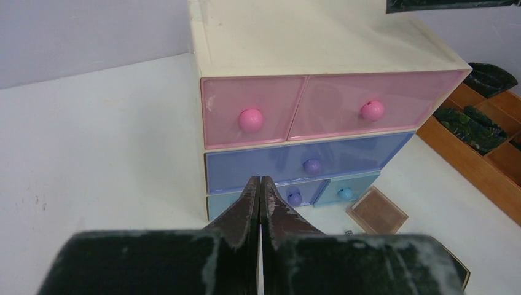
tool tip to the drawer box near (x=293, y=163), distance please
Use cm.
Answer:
13.6 cm.
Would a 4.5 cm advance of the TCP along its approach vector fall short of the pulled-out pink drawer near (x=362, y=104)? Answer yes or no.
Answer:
Yes.
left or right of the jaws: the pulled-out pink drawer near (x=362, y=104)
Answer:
Right.
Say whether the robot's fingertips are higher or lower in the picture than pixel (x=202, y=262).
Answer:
Higher.
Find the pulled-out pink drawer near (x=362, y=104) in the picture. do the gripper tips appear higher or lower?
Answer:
Lower.
